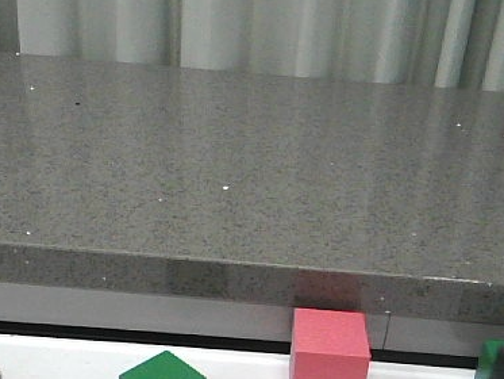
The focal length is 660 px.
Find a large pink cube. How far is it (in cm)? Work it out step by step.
Pixel: (329, 337)
Endpoints: (290, 358), (367, 363)
Size in the image = √((367 − 290)² + (363 − 358)²) = 77 px
Physical size ≈ 6.0 cm
Distance = focal length × physical size ÷ size in the image = 660 × 6.0 ÷ 77 = 51.4 cm
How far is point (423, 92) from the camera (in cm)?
107.7
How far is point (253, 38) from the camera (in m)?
1.136
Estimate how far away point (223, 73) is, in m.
1.099
